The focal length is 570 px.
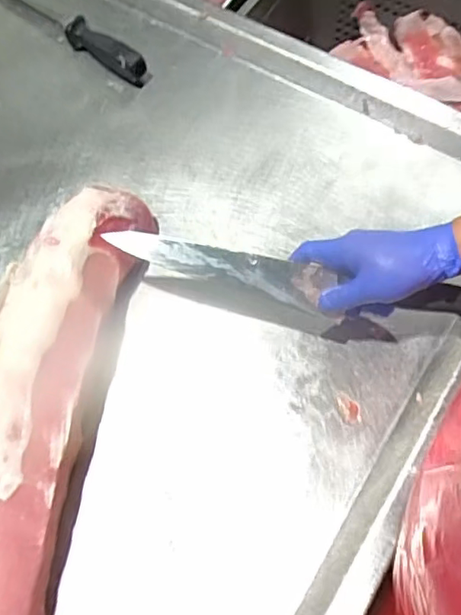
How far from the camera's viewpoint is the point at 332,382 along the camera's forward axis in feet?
1.907

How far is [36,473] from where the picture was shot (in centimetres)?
50.4

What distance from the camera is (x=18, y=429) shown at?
19.84 inches

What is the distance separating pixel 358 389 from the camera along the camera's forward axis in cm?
57.7

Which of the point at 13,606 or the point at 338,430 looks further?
the point at 338,430

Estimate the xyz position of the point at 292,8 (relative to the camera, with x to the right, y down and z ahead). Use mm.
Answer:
(111, -533, 1022)

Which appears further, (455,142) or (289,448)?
(455,142)

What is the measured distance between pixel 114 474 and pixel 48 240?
24.9cm

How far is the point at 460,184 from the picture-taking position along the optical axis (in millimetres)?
666

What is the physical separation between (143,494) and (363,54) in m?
0.845

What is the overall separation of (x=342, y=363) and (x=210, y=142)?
1.028 ft

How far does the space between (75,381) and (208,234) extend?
23.4 cm

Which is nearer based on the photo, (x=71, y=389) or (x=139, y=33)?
(x=71, y=389)

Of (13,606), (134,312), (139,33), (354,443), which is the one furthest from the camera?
(139,33)

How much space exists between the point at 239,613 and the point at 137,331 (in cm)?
30.1

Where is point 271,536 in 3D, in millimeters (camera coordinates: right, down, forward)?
(39, 215, 541)

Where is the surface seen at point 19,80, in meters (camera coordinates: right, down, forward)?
(-0.274, -0.295, 0.744)

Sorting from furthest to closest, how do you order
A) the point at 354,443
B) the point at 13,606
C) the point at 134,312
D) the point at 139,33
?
the point at 139,33, the point at 134,312, the point at 354,443, the point at 13,606

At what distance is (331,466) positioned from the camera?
0.557 metres

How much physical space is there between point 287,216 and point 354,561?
36.7 cm

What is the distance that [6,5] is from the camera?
786mm

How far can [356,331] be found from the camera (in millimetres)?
608

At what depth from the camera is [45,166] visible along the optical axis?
2.294 feet
